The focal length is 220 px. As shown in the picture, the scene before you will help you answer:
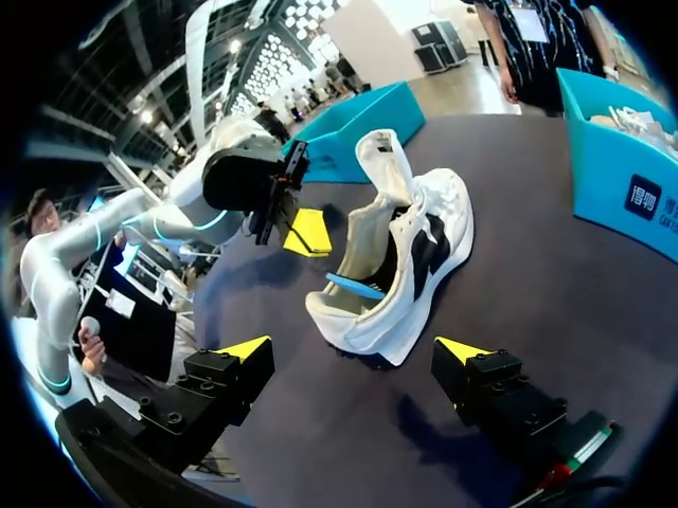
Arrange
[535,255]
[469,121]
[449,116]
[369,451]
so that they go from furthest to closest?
[449,116] > [469,121] > [535,255] > [369,451]

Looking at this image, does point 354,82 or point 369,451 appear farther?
point 354,82

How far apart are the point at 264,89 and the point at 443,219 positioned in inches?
281.19

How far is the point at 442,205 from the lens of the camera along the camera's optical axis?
0.24 meters

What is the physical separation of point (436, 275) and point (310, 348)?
208 mm

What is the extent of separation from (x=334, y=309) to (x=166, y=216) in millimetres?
337

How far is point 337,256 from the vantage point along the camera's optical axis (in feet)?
1.30

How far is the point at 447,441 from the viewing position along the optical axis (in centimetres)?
15.1

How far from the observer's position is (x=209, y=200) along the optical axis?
0.20 m

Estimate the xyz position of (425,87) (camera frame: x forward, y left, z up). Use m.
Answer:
(3.236, -1.398, 3.397)

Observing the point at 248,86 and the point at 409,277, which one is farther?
the point at 248,86

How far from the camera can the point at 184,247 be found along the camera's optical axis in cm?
216.6

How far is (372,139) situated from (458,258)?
17.0 centimetres

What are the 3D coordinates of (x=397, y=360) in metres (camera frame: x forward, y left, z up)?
(0.225, -0.048, -0.110)

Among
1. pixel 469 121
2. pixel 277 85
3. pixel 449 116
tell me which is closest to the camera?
pixel 469 121

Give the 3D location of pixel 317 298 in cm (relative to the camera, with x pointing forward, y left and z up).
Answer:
(19.4, 3.3, -3.4)

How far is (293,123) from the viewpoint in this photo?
539.1 centimetres

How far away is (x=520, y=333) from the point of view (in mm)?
174

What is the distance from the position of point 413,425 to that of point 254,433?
0.881 ft

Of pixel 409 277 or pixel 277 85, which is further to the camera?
pixel 277 85

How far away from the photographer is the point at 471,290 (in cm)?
23.4

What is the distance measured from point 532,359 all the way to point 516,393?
0.17 m

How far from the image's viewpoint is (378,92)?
528 millimetres
